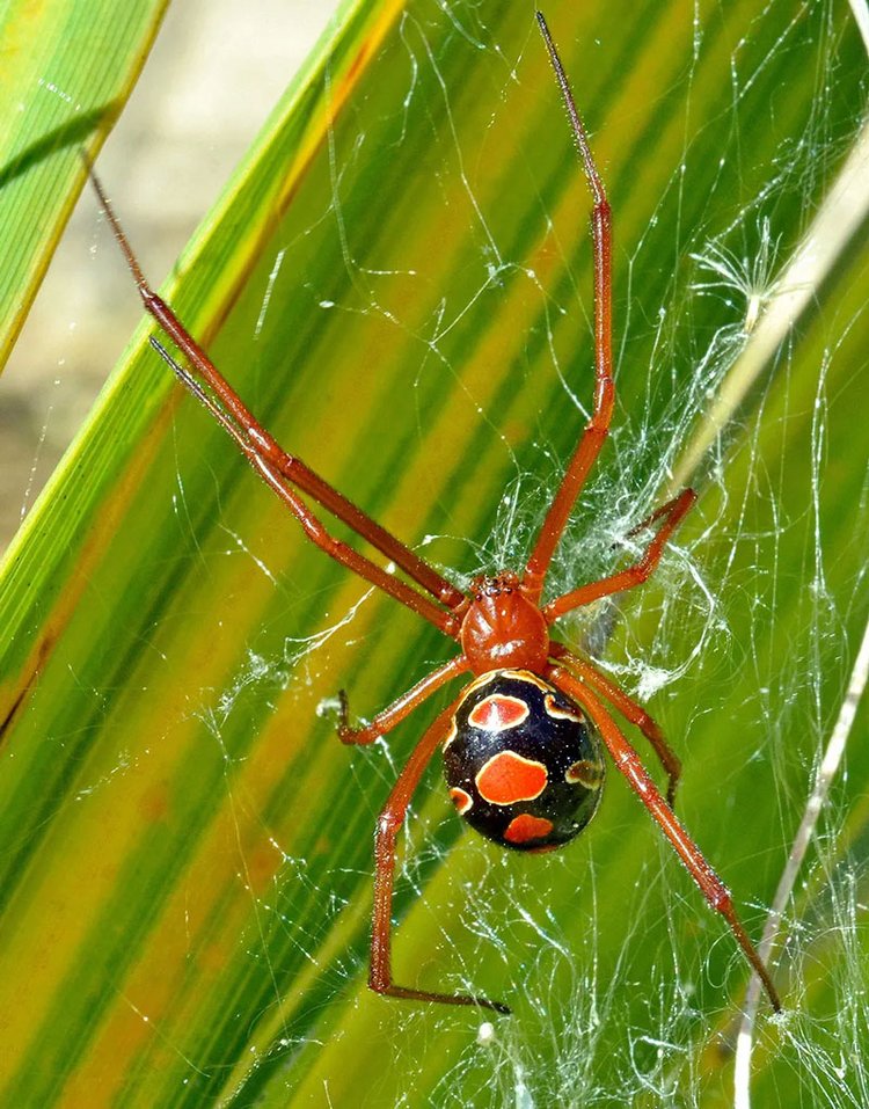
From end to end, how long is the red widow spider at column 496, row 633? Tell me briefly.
My estimate is 1.9 inches.
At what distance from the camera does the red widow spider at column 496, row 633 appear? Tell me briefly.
Close to 3.2 inches.
